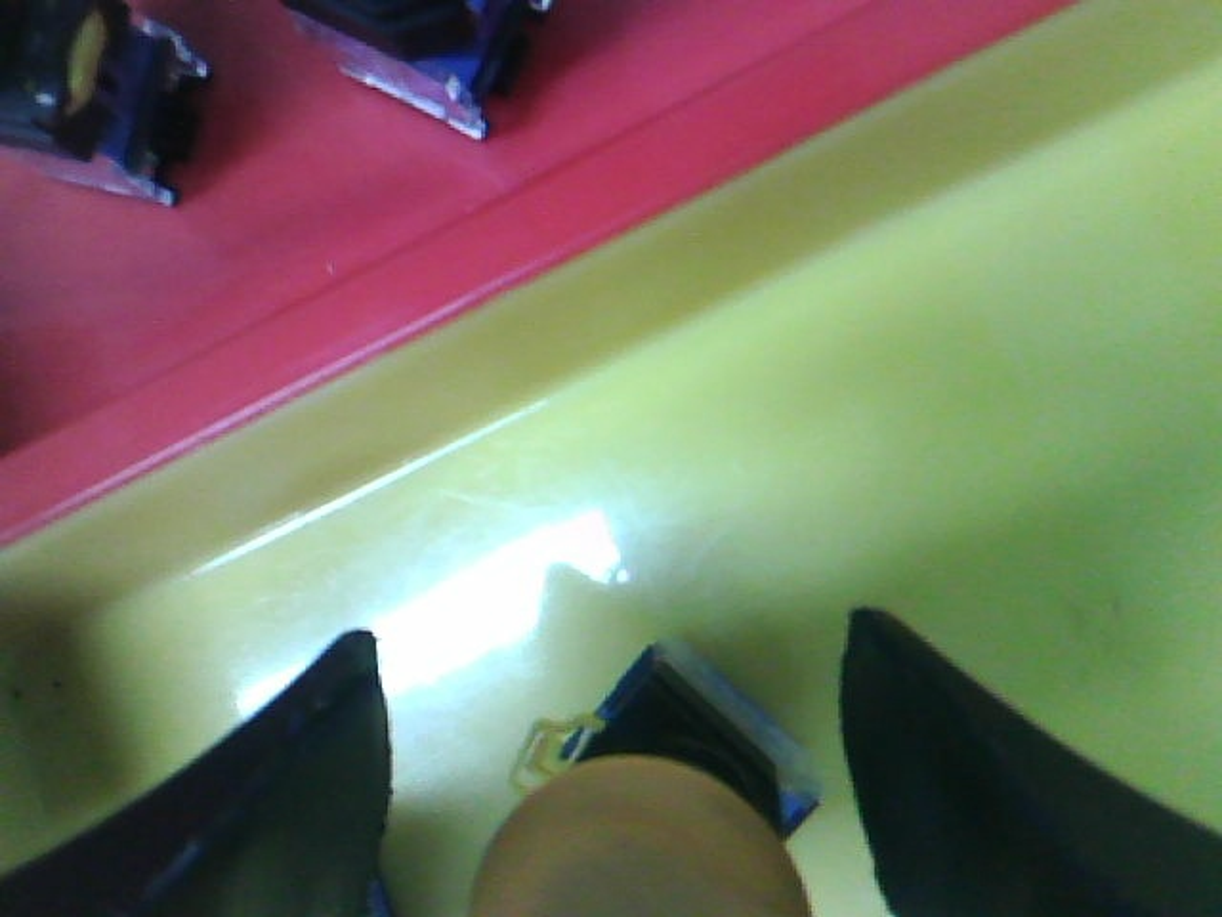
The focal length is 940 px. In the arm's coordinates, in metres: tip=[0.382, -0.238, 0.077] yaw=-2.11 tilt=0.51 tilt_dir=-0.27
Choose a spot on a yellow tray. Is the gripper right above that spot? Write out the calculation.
Yellow tray: at (905, 373)
Going straight down, the gripper lands at: (673, 647)
Offset right in the picture ≈ 0.044 m
Offset up in the picture ≈ 0.050 m
Picture right, in the arm's axes = (cos(yaw), sin(yaw)) = (cos(-2.11), sin(-2.11)) = (-0.513, -0.858)
Picture up, in the arm's axes = (-sin(yaw), cos(yaw)) = (0.858, -0.513)
Move = offset right × picture right + offset up × picture up = 0.044 × (-0.513, -0.858) + 0.050 × (0.858, -0.513) = (0.020, -0.063) m
Goal = tip + move = (0.382, -0.238) + (0.020, -0.063) = (0.402, -0.301) m
Distance to move = √(0.020² + (-0.063)²) = 0.066 m
Lined up (within 0.02 m)? 0.066 ≥ 0.02, so no
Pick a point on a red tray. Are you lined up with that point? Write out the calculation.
Red tray: at (340, 224)
Going straight down, the gripper lands at: (673, 647)
Offset right in the picture ≈ -0.065 m
Offset up in the picture ≈ 0.085 m
Picture right, in the arm's axes = (cos(yaw), sin(yaw)) = (cos(-2.11), sin(-2.11)) = (-0.513, -0.858)
Picture up, in the arm's axes = (-sin(yaw), cos(yaw)) = (0.858, -0.513)
Move = offset right × picture right + offset up × picture up = -0.065 × (-0.513, -0.858) + 0.085 × (0.858, -0.513) = (0.106, 0.012) m
Goal = tip + move = (0.382, -0.238) + (0.106, 0.012) = (0.488, -0.226) m
Distance to move = √(0.106² + 0.012²) = 0.107 m
Lined up (within 0.02 m)? 0.107 ≥ 0.02, so no
